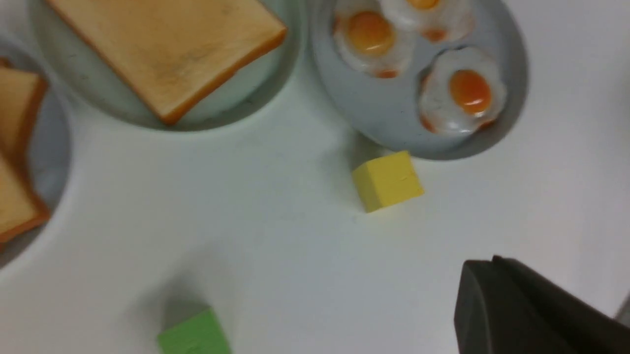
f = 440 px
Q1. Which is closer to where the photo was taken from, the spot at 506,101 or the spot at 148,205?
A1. the spot at 148,205

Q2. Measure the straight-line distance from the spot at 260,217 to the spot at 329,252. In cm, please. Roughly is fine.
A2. about 6 cm

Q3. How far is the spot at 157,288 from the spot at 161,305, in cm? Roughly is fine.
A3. about 1 cm

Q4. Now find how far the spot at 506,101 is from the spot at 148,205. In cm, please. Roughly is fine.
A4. about 30 cm

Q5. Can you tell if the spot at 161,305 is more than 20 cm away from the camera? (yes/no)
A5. yes

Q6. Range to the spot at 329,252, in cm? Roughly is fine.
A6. about 33 cm

